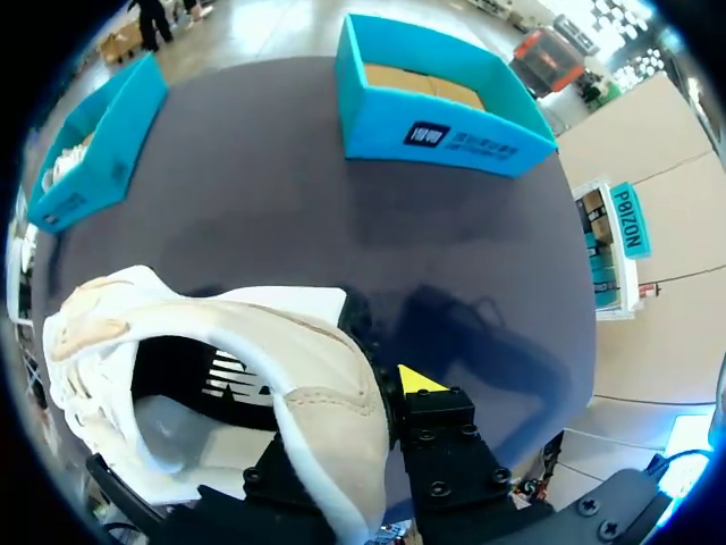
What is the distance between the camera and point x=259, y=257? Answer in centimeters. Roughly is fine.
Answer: 28 cm
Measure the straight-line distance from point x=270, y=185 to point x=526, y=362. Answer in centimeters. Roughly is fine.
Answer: 53 cm
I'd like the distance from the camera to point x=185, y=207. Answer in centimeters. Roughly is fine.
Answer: 25 cm
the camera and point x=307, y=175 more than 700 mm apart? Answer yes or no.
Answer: no
